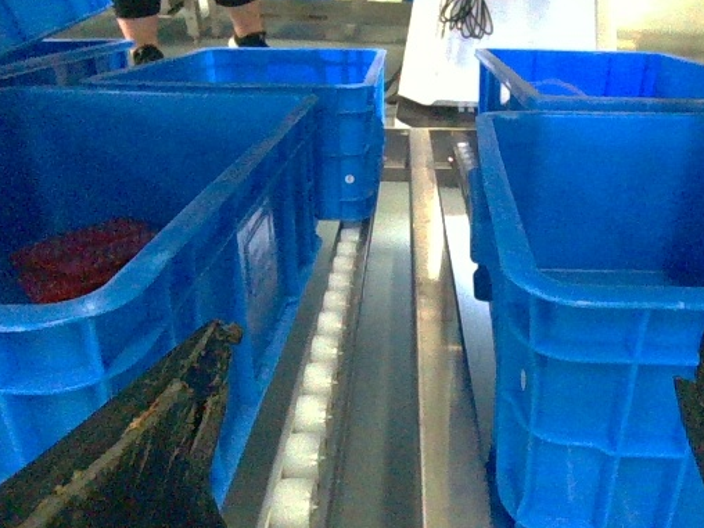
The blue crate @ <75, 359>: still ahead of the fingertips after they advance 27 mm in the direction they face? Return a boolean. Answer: True
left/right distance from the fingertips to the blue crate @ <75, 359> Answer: 126 mm to the left.
